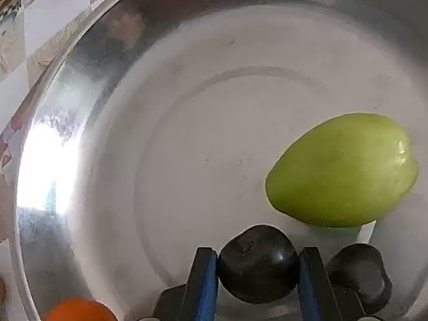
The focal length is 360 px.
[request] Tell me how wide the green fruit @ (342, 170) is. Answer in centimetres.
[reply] Roughly 3.7 cm.
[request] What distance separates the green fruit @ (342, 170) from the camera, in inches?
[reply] Roughly 4.4 in.
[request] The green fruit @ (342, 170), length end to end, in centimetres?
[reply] Roughly 5.2 cm.
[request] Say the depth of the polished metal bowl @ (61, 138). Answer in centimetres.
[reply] Roughly 17.1 cm.
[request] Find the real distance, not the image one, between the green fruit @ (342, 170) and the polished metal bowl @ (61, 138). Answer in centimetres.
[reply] Roughly 14.2 cm.
